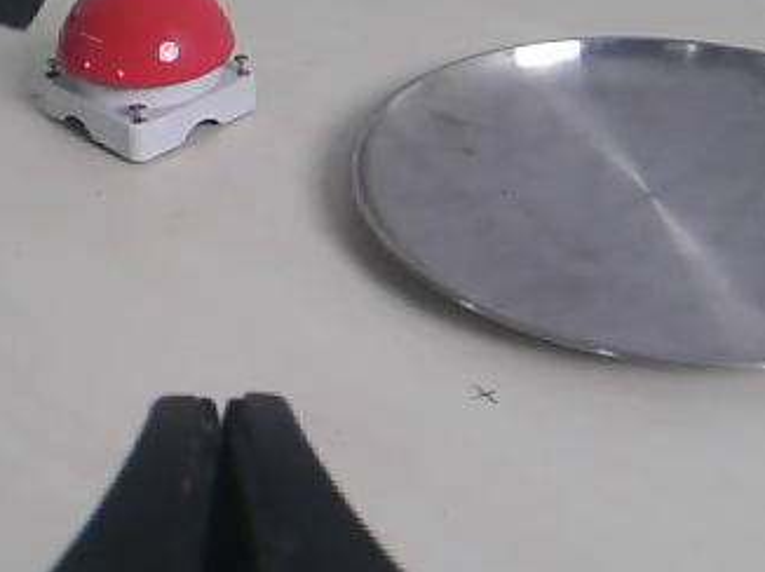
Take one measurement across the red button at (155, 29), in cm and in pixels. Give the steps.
Physical size: about 8.4 cm
Opposite edges: (64, 29), (231, 29)
Size in pixels = 231 - 64 = 167 px
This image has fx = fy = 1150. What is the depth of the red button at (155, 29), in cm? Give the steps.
Depth = focal length * physical size / size in pixels = 1150 * 8.4 / 167 = 57.8 cm
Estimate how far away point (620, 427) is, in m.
0.40
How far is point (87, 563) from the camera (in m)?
0.08
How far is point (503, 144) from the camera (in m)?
0.55
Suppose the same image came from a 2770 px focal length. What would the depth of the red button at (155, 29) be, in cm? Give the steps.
Depth = focal length * physical size / size in pixels = 2770 * 8.4 / 167 = 139.3 cm
